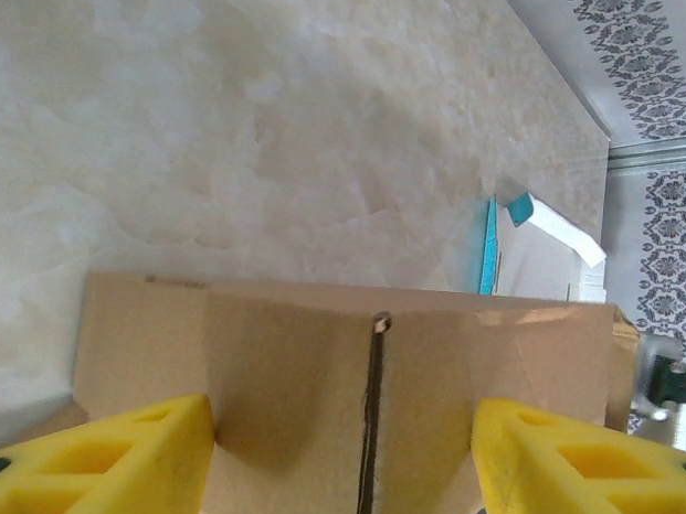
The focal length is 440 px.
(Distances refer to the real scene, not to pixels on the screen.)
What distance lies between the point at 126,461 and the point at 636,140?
818 millimetres

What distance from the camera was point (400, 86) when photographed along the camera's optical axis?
0.314m

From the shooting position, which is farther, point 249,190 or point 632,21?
point 632,21

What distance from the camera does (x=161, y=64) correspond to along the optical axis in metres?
0.196

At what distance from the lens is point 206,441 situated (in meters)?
0.090

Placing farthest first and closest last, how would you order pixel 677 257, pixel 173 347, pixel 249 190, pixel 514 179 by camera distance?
pixel 677 257, pixel 514 179, pixel 249 190, pixel 173 347

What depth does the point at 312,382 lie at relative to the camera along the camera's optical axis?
8.4 centimetres

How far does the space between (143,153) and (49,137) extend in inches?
1.40

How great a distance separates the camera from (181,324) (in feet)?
0.396

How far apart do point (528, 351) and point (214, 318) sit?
0.082 m

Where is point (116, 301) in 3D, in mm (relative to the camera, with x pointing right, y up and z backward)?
(-82, -16, -156)

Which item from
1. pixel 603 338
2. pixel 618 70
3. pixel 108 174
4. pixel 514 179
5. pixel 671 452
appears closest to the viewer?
pixel 671 452

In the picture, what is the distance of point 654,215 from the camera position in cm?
67.8

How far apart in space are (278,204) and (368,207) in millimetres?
73

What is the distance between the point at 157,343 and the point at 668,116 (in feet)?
2.418

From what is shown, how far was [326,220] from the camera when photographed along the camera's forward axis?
26.7 centimetres

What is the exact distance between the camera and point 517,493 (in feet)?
0.237

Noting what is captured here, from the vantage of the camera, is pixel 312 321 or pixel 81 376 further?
pixel 81 376

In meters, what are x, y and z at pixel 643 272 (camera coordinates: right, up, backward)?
(0.466, -0.025, -0.670)

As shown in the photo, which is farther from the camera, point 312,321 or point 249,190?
point 249,190

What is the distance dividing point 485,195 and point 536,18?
9.00 inches

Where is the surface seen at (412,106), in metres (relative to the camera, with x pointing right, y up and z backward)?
(0.052, 0.113, -0.325)

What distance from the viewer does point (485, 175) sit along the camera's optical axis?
0.403m
